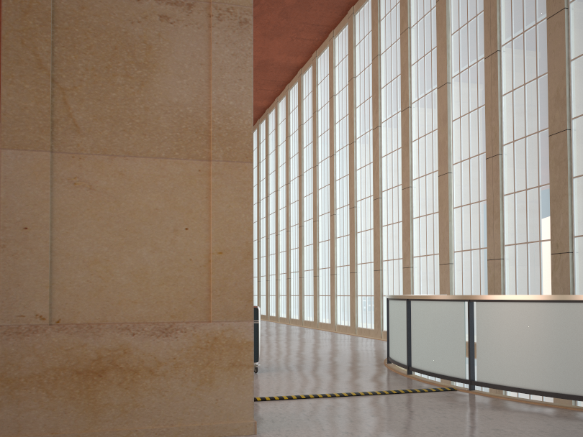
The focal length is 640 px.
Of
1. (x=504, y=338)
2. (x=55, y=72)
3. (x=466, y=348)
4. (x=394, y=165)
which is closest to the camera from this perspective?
(x=55, y=72)

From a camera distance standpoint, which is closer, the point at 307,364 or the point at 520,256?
the point at 307,364

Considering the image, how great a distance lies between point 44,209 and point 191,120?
2120 mm

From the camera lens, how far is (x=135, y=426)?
7.63m

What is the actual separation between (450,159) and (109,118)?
1867 cm

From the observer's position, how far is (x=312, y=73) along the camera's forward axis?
42114 mm

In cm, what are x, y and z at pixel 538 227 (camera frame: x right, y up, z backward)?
(757, -28, -1940)

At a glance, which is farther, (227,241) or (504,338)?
(504,338)

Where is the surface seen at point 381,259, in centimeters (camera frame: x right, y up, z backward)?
(432, -196, -3056)

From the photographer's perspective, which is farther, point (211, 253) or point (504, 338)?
point (504, 338)

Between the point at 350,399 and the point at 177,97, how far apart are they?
5738 mm

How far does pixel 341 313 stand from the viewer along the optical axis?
35.9 metres

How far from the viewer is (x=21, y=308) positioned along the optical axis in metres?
7.46

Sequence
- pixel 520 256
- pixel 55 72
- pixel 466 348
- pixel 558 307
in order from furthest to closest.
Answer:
pixel 466 348 > pixel 520 256 > pixel 558 307 > pixel 55 72

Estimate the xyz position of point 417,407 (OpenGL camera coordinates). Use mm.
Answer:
(2001, -2987, -9841)

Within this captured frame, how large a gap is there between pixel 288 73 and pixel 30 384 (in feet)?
133

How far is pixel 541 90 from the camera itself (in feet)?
64.5

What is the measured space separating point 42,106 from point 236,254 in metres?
2.92

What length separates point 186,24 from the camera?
27.6 ft

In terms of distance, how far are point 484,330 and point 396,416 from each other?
9.73 feet

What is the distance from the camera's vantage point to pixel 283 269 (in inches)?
1911

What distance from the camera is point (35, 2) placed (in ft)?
26.0

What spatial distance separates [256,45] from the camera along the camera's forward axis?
4084 cm
